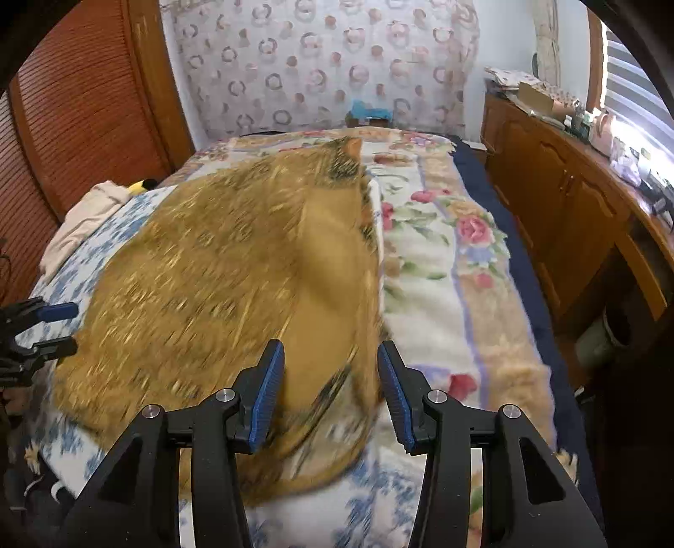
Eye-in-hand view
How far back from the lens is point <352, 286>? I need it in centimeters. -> ~16.3 centimeters
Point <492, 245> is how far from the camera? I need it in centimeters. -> ~57.7 centimeters
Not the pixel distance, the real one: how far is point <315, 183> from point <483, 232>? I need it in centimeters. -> ~58.5 centimeters
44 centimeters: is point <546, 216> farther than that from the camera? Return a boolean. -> true
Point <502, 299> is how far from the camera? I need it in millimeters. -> ~468 millimeters
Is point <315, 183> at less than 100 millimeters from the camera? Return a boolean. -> false
